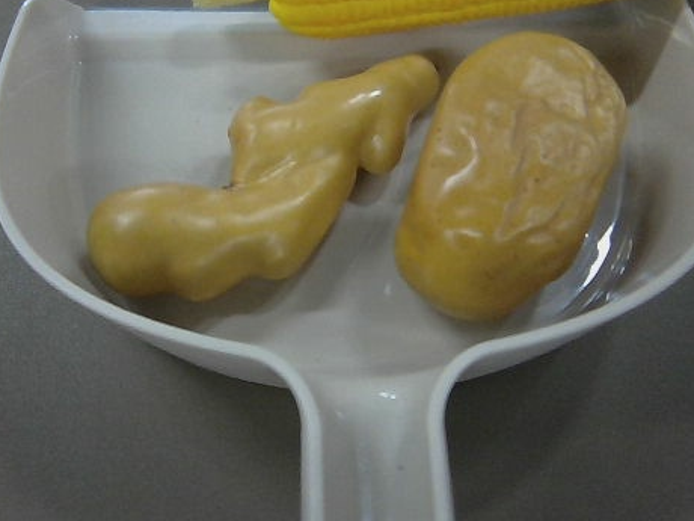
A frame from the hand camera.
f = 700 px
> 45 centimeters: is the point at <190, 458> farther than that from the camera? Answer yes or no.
no
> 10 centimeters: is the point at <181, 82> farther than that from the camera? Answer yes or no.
yes
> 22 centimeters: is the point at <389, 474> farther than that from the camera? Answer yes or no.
no
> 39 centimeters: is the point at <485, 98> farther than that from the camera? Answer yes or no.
no
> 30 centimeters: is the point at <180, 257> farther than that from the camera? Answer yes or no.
no
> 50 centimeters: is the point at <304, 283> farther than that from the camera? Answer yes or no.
no
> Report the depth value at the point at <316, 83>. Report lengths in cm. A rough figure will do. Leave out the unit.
23
